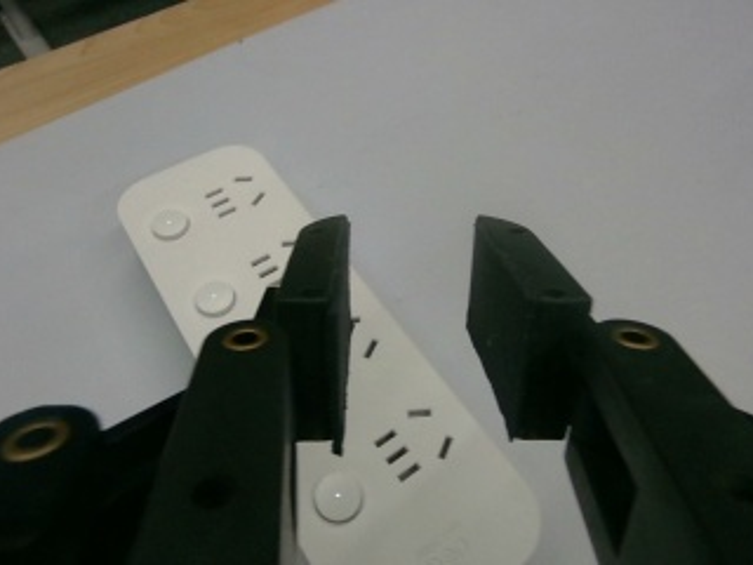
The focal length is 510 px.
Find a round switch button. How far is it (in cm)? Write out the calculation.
Position in the image: (340, 488)
Edges: (314, 497), (363, 497)
Apparent span = 363 - 314 = 49 px
True span ≈ 1.5 cm
Distance = focal length · true span / apparent span = 510 · 1.5 / 49 = 15.6 cm
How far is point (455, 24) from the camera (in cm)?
35.5
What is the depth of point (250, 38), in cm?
33.8
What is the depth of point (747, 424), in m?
0.060
